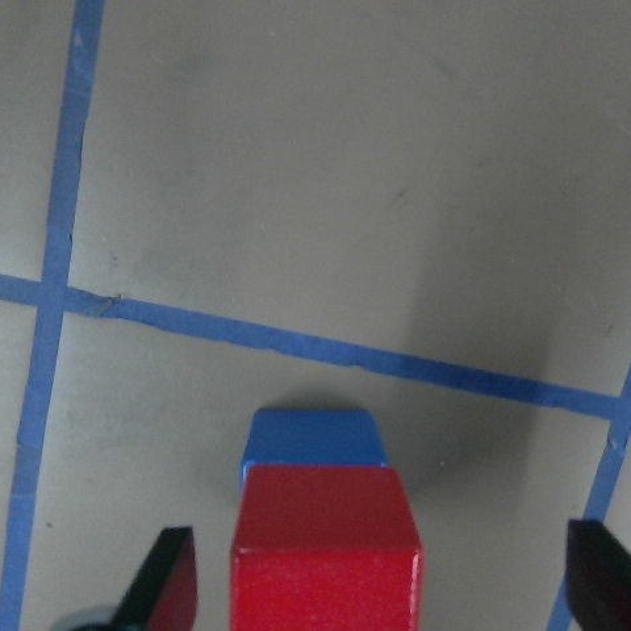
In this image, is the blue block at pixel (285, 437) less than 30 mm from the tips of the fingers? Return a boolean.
False
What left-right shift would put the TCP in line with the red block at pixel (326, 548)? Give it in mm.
left by 13
